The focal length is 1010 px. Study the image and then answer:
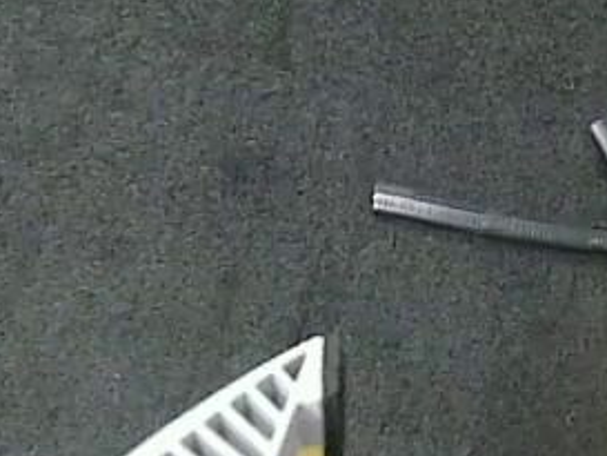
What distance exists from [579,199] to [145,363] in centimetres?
9.6

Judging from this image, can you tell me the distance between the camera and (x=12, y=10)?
239 mm

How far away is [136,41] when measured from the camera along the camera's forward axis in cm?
23.4

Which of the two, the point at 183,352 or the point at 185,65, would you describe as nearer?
the point at 183,352

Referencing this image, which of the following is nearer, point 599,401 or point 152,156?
point 599,401

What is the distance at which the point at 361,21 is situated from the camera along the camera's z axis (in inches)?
9.16

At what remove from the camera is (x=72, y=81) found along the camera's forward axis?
0.760ft

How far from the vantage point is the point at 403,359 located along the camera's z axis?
0.667ft

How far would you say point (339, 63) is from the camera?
0.751ft

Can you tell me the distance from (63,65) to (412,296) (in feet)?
0.313

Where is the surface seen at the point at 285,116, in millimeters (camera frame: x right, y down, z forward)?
(-4, -25, 225)

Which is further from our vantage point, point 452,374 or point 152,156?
point 152,156

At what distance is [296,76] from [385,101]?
21 millimetres

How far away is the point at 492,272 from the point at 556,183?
2.5cm

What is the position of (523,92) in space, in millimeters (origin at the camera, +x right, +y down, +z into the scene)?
(49, -30, 223)

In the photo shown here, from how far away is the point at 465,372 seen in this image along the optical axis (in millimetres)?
201

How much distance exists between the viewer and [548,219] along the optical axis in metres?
0.212

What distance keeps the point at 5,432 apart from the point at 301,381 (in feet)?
0.365

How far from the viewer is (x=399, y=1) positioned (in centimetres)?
23.4

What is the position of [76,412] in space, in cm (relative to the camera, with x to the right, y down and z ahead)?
(-4.4, 3.6, 20.4)

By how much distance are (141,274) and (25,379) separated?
30 millimetres
